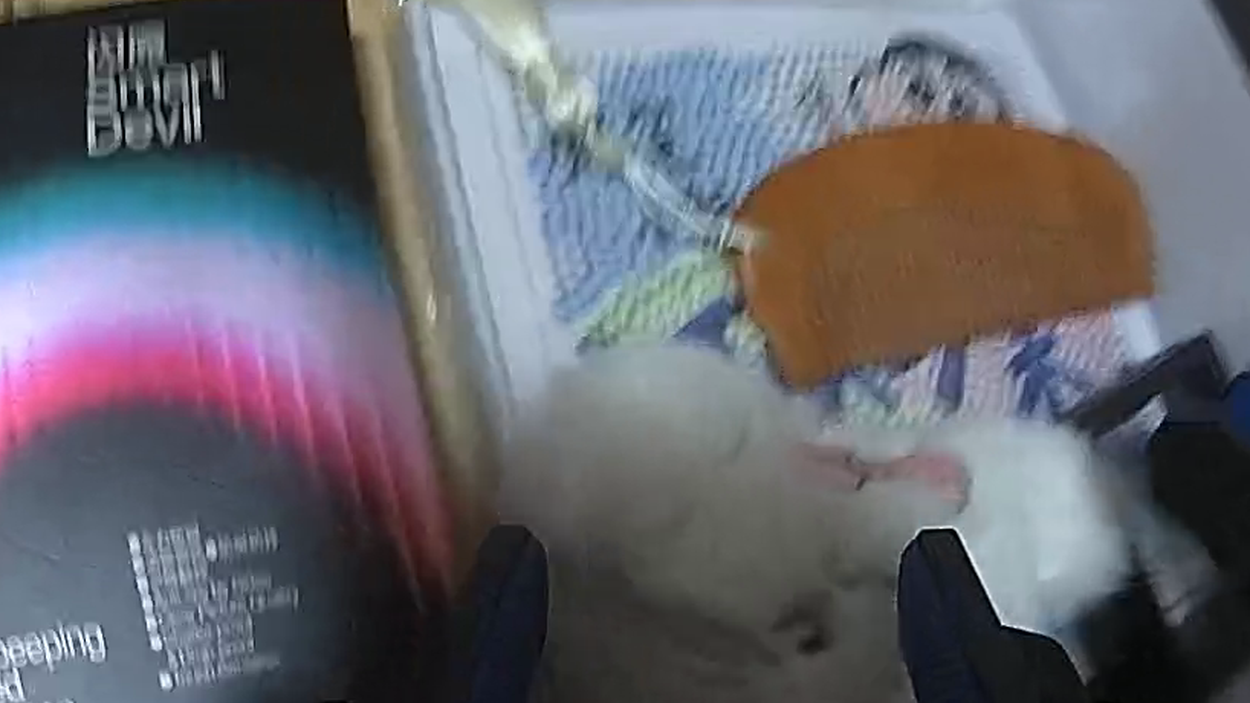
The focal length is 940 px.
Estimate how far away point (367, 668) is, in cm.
12.1
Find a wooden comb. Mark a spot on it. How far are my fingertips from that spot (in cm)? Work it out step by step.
Where the fingertips would meet: pixel (710, 560), depth ≈ 13.1 cm
Wooden comb: pixel (893, 245), depth ≈ 18.9 cm
Ahead = object depth - fingertip depth = 18.9 - 13.1 = 5.8 cm
Right of the fingertips ≈ 3.7 cm
Down from the fingertips ≈ -4.9 cm
Straight-line distance = √(ahead² + right² + down²) = √(5.8² + 3.7² + (-4.9)²) = 8.4 cm
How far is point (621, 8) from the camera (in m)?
0.192
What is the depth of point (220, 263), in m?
0.130
